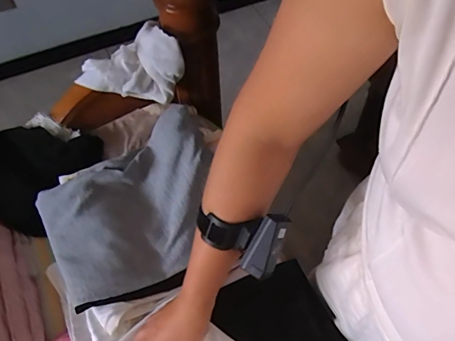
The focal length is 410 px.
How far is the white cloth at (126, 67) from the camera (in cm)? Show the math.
Opposite edges: (82, 66), (184, 66)
Physical size ≈ 20.5 cm
Apparent size = 184 - 82 = 102 px
Depth = focal length × physical size / apparent size = 410 × 20.5 / 102 = 82.4 cm
